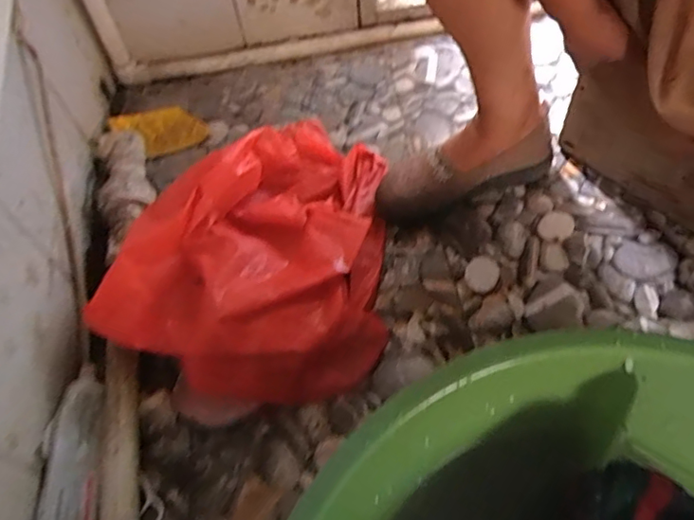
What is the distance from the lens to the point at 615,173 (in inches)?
26.67

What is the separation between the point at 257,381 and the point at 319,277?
0.431 feet

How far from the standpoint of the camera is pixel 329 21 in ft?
2.84

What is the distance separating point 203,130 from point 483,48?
0.44 metres

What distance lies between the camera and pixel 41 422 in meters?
0.52

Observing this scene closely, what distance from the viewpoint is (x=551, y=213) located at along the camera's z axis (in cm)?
67.6

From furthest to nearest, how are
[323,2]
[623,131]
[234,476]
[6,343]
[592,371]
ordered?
[323,2]
[623,131]
[234,476]
[6,343]
[592,371]

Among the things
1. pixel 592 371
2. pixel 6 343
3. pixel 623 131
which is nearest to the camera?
pixel 592 371

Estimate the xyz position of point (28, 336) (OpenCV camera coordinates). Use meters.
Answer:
(-0.288, 0.070, 0.526)

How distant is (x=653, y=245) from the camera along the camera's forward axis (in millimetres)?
634

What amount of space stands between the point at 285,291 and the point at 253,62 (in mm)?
460

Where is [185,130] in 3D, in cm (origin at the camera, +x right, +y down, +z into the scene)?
(-23.2, -18.7, 82.0)

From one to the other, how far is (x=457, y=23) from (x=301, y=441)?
43.8 centimetres

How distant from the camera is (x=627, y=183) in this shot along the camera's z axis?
0.67m

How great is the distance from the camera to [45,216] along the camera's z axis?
597mm

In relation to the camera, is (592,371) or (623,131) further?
(623,131)

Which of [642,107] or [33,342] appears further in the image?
[642,107]

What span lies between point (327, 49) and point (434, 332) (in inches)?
20.06

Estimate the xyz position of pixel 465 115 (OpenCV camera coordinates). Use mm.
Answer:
(167, -205, 778)

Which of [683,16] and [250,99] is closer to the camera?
[683,16]

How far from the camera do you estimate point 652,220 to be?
25.78 inches

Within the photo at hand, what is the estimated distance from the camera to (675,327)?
57.9 cm
